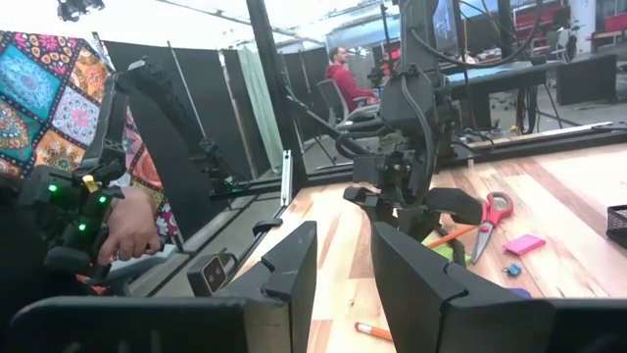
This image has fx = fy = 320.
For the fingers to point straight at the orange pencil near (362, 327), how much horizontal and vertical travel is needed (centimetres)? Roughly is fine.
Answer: 4 centimetres to the right, then 21 centimetres down.
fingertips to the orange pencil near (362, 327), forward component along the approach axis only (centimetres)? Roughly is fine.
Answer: 16 centimetres.
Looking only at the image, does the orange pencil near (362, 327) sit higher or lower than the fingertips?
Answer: Lower.
